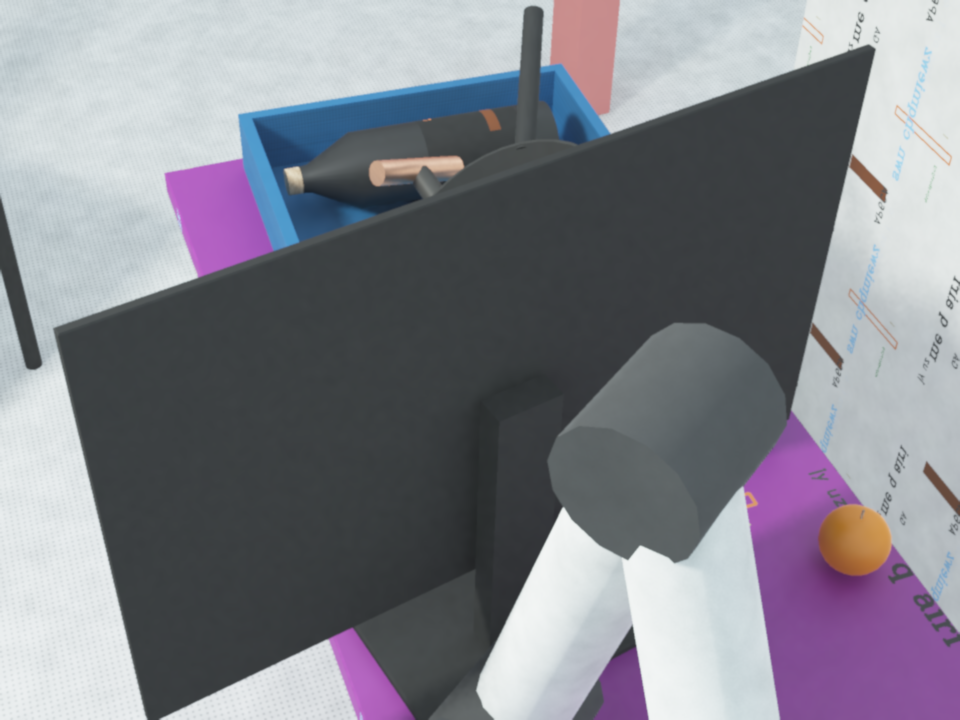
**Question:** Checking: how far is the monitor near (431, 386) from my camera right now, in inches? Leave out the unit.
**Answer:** 39.0

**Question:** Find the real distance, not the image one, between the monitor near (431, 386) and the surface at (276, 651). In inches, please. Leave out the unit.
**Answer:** 9.8

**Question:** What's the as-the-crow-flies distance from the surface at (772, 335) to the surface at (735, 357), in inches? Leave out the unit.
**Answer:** 17.7

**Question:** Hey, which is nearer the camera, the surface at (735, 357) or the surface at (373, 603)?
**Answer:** surface at (735, 357)

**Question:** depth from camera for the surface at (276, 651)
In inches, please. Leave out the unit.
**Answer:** 42.3

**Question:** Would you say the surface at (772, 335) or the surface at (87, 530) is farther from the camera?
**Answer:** surface at (87, 530)

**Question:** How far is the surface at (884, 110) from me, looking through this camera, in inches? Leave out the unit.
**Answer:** 70.3

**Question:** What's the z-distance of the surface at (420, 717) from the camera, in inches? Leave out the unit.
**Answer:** 45.1

